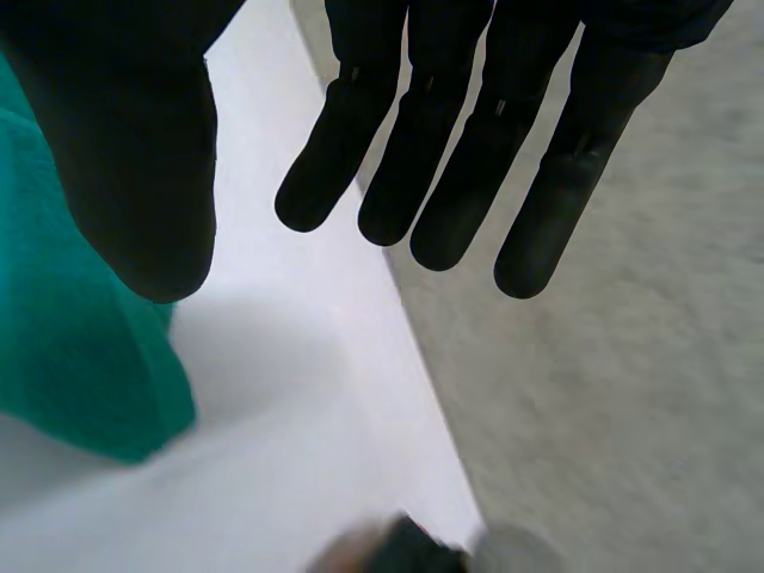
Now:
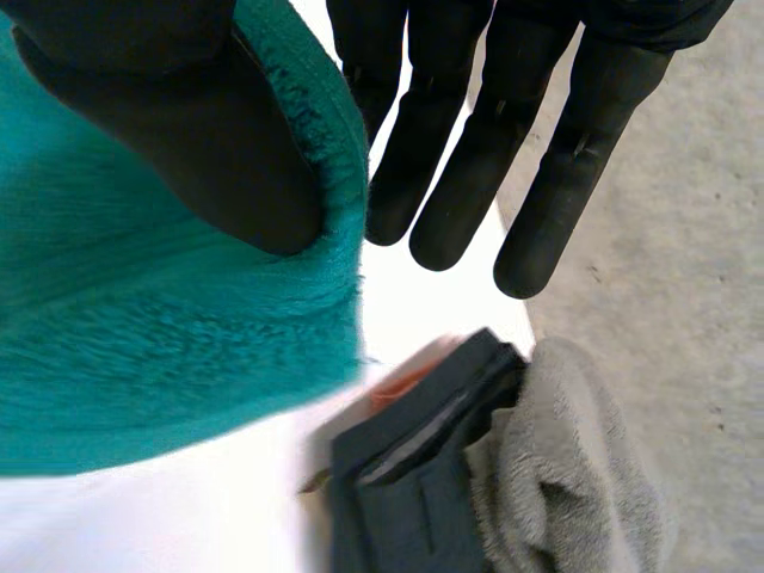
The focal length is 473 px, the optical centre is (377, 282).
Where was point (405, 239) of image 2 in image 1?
[295, 391]
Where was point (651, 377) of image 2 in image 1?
[617, 537]
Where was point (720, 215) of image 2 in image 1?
[656, 337]
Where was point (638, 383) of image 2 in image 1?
[603, 546]
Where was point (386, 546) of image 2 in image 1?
out of view
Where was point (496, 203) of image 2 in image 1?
[413, 334]
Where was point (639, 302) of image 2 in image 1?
[587, 442]
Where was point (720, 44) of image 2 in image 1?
[620, 164]
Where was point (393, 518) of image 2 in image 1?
out of view
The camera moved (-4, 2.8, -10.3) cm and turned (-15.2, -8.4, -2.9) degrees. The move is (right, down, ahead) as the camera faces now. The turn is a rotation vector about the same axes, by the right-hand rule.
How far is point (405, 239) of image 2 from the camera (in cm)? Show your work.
Same point in image 1: (295, 391)
Lens distortion: small
Without the rotation = (295, 391) rotated by (15.2, 8.4, 2.9) degrees = (365, 260)
Disparity in x = 365 - 405 = -40 px
Pixels from centre = 365 - 377 = -12 px
Depth = (focal length * move right - pixels from centre * move ahead) / disparity = (473 * (-4) - (-12) * (-10.3)) / (-40) = (-1892 - 123.6) / (-40) = -2015.6 / (-40) = 50.4 cm
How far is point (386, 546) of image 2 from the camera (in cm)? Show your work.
Same point in image 1: out of view, so can't triangulate
Depth by eye ≈ 26.6 cm
